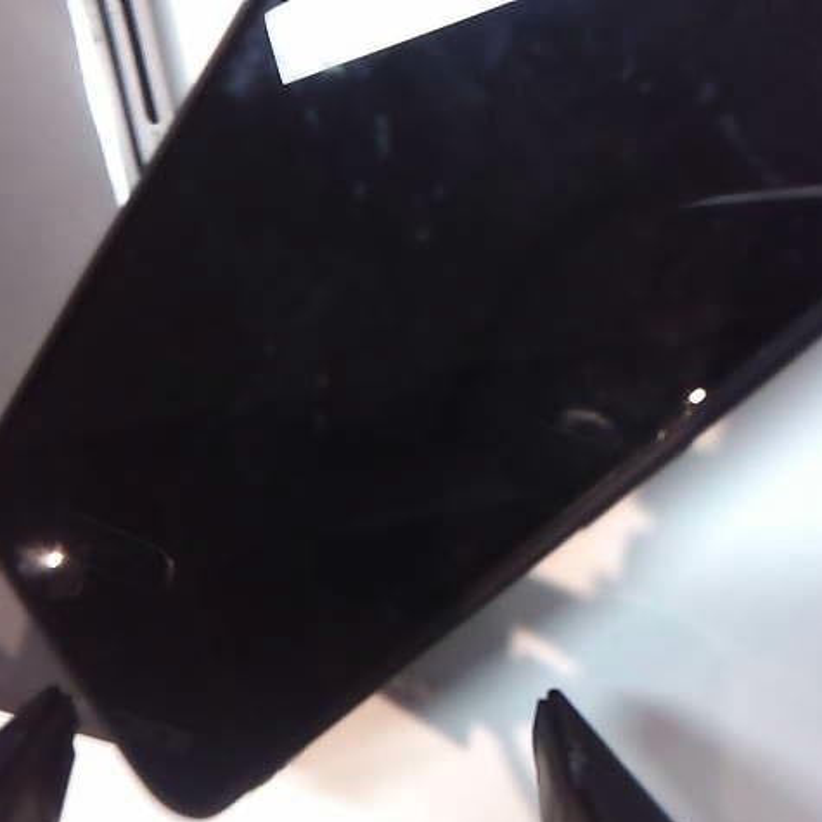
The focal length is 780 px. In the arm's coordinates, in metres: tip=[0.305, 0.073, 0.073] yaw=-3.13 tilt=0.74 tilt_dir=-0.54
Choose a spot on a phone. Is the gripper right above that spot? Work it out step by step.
Phone: at (478, 346)
Going straight down, the gripper lands at: (412, 655)
Error right in the image ≈ 0.009 m
Error up in the image ≈ 0.045 m
Image right, in the arm's axes = (cos(yaw), sin(yaw)) = (cos(-3.13), sin(-3.13)) = (-1.000, -0.012)
Image up, in the arm's axes = (-sin(yaw), cos(yaw)) = (0.012, -1.000)
Move = error right · image right + error up · image up = 0.009 · (-1.000, -0.012) + 0.045 · (0.012, -1.000) = (-0.008, -0.045) m
Target = tip + move = (0.305, 0.073) + (-0.008, -0.045) = (0.297, 0.028) m
Length of the move = √((-0.008)² + (-0.045)²) = 0.046 m
Lined up (within 0.02 m)? 0.046 ≥ 0.02, so no
